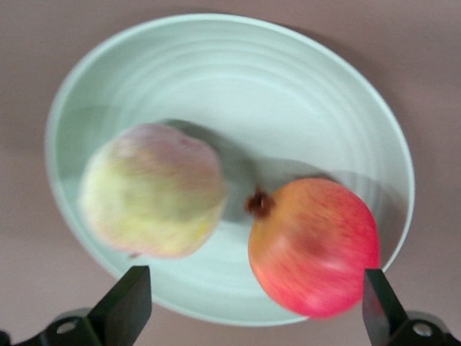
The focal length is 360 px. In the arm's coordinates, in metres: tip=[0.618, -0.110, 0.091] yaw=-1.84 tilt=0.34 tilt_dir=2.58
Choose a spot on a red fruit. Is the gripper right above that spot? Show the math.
Red fruit: at (313, 243)
Going straight down, the gripper lands at: (270, 220)
Error right in the image ≈ 0.025 m
Error up in the image ≈ -0.003 m
Image right, in the arm's axes = (cos(yaw), sin(yaw)) = (cos(-1.84), sin(-1.84)) = (-0.266, -0.964)
Image up, in the arm's axes = (-sin(yaw), cos(yaw)) = (0.964, -0.266)
Move = error right × image right + error up × image up = 0.025 × (-0.266, -0.964) + (-0.003) × (0.964, -0.266) = (-0.010, -0.023) m
Target = tip + move = (0.618, -0.110) + (-0.010, -0.023) = (0.608, -0.133) m
Length of the move = √((-0.010)² + (-0.023)²) = 0.025 m
Lined up (within 0.02 m)? 0.025 ≥ 0.02, so no
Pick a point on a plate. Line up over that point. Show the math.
Plate: at (286, 112)
Going straight down, the gripper lands at: (270, 220)
Error right in the image ≈ 0.006 m
Error up in the image ≈ 0.047 m
Image right, in the arm's axes = (cos(yaw), sin(yaw)) = (cos(-1.84), sin(-1.84)) = (-0.266, -0.964)
Image up, in the arm's axes = (-sin(yaw), cos(yaw)) = (0.964, -0.266)
Move = error right × image right + error up × image up = 0.006 × (-0.266, -0.964) + 0.047 × (0.964, -0.266) = (0.044, -0.018) m
Target = tip + move = (0.618, -0.110) + (0.044, -0.018) = (0.662, -0.128) m
Length of the move = √(0.044² + (-0.018)²) = 0.048 m
Lined up before moving (within 0.02 m)? 0.048 ≥ 0.02, so no
